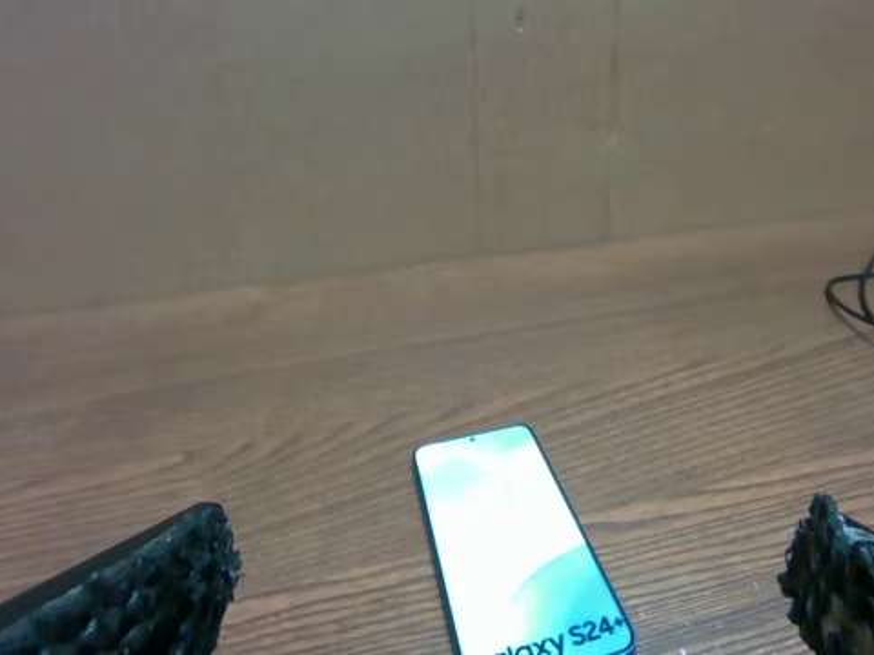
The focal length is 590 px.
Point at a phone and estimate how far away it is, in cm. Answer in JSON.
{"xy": [532, 603], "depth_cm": 26.6}
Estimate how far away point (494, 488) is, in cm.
32.7
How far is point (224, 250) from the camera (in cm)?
55.3
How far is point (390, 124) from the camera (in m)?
0.547
